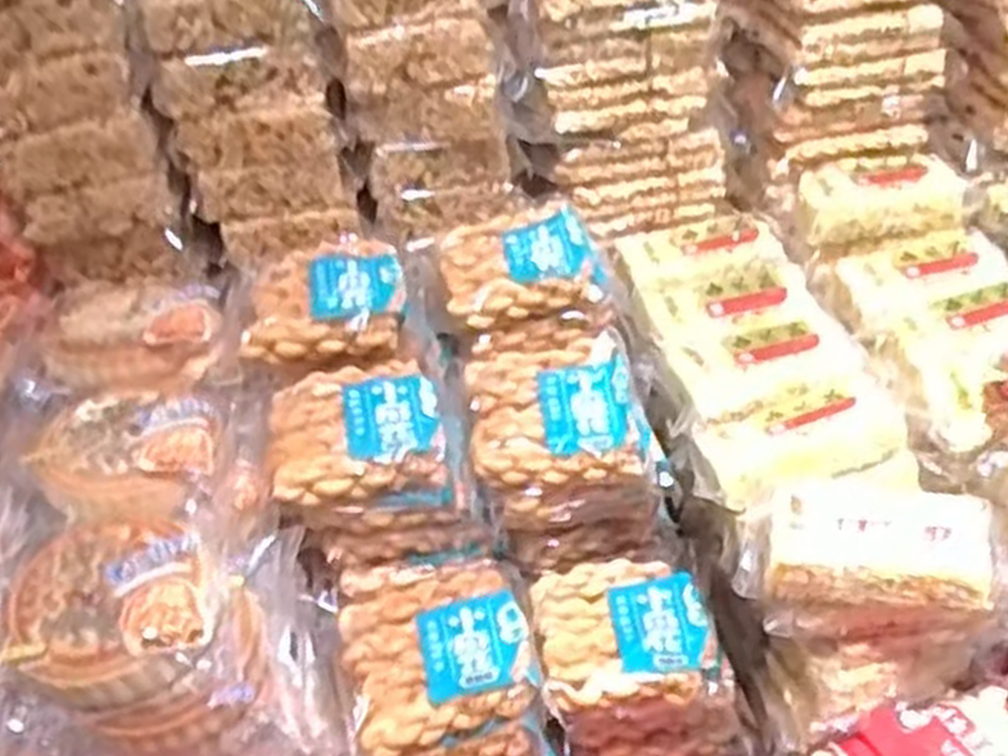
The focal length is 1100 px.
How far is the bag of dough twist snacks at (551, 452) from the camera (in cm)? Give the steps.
Edges: (541, 349), (589, 560)
True size ≈ 10.4 cm
Size in the image = √((589 − 541)² + (560 − 349)²) = 216 px
Distance from the camera = focal length × true size ÷ size in the image = 1100 × 10.4 ÷ 216 = 53.0 cm
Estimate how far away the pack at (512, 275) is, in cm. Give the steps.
Edges: (442, 283), (599, 249)
True size ≈ 8.3 cm
Size in the image = √((599 − 442)² + (283 − 249)²) = 161 px
Distance from the camera = focal length × true size ÷ size in the image = 1100 × 8.3 ÷ 161 = 56.7 cm
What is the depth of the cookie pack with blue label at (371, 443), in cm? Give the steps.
Edges: (269, 435), (446, 435)
True size ≈ 8.1 cm
Size in the image = 446 − 269 = 177 px
Distance from the camera = focal length × true size ÷ size in the image = 1100 × 8.1 ÷ 177 = 50.3 cm
